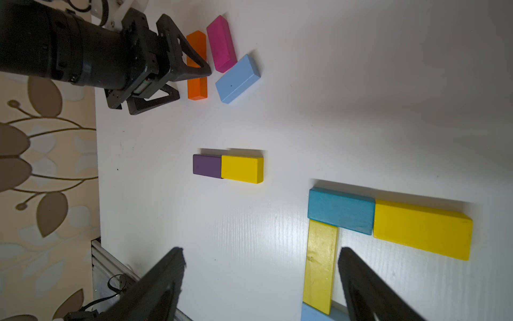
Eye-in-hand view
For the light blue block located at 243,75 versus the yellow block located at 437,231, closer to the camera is the yellow block.
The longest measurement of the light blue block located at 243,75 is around 0.06m.
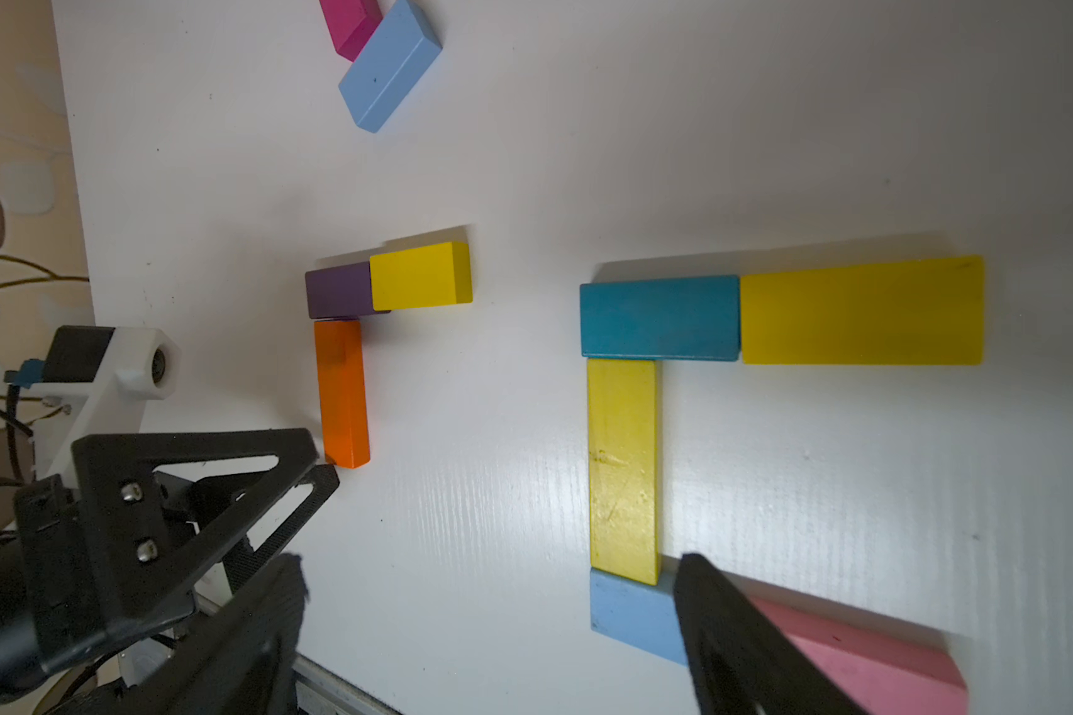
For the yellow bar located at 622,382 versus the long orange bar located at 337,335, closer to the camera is the yellow bar.
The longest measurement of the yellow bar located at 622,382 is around 0.09m.
